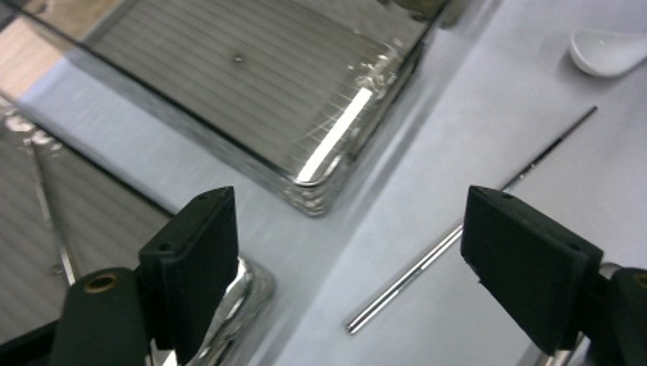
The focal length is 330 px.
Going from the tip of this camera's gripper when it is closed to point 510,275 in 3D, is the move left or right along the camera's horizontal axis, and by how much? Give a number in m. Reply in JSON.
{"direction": "right", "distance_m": 0.036}

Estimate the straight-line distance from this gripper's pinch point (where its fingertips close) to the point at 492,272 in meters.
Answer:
0.047

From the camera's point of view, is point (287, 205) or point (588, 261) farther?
point (287, 205)

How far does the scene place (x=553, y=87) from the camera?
25.1cm

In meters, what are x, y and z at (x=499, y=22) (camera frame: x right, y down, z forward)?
(0.145, -0.133, 0.271)

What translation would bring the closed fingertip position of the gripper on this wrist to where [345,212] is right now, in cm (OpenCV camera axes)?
(0.5, 1.3, 11.2)

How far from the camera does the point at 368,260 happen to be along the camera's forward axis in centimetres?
21.5

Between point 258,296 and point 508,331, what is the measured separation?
0.152 meters

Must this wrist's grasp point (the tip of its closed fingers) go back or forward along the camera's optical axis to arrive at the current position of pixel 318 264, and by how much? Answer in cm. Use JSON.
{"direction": "forward", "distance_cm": 10.2}

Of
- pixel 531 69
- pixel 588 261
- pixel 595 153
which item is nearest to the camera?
pixel 588 261

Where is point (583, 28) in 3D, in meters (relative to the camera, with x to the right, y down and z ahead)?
(0.211, -0.126, 0.266)

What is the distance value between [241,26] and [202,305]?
25.9cm

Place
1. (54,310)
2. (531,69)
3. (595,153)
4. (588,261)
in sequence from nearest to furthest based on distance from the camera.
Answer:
(588,261) → (54,310) → (595,153) → (531,69)

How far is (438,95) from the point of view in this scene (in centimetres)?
25.2

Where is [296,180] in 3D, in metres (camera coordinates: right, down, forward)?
(-0.012, -0.001, 0.153)

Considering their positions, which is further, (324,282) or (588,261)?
(324,282)

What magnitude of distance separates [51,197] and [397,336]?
0.839 feet

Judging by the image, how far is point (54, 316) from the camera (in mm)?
209

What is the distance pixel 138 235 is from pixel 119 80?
101mm

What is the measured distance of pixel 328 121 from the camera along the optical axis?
0.806 ft

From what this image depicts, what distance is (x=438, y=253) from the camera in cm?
21.5

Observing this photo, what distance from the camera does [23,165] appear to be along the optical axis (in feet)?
0.798

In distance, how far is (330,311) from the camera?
206 mm

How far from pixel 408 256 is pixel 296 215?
0.078 metres

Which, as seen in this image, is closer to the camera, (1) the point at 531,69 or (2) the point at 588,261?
(2) the point at 588,261

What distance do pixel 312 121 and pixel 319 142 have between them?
0.060ft

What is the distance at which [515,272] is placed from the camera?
0.079m
